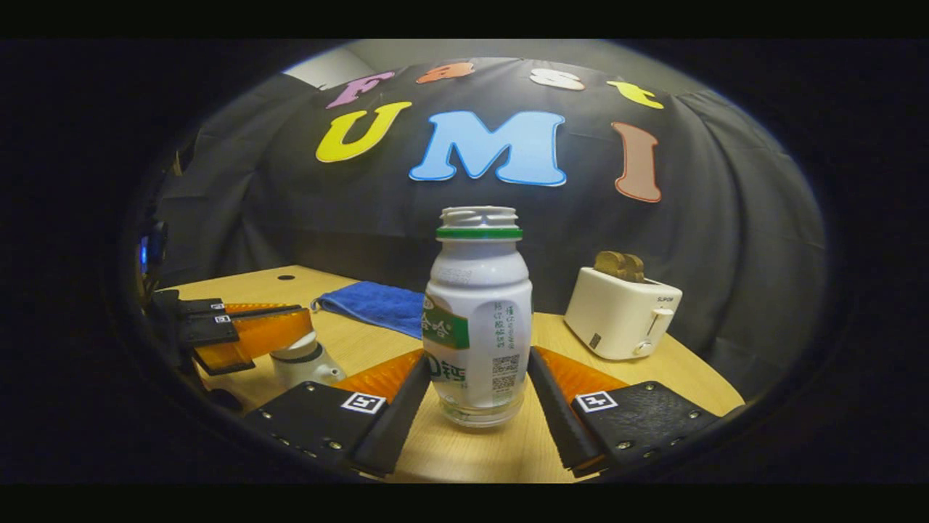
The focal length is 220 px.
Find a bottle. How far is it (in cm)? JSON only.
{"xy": [479, 288], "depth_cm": 9.5}
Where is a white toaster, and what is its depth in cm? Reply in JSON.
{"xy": [620, 311], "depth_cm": 25.5}
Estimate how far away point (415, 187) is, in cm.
48.3
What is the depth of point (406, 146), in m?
0.455
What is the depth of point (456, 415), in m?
0.121
